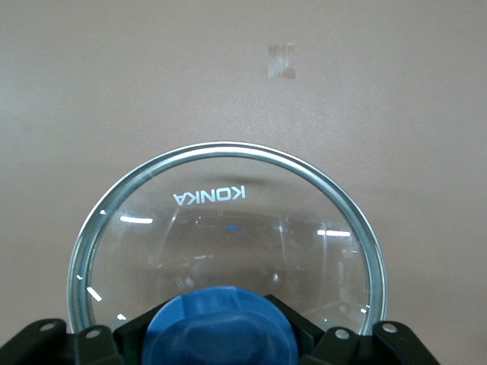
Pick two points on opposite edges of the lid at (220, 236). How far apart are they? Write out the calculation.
Real size ≈ 16.4 cm
Edges: (79, 236), (375, 238)
Size in the image = √((375 − 79)² + (238 − 236)²) = 296 px
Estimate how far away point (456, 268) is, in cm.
25.4
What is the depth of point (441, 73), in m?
0.25
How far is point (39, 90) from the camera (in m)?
0.26
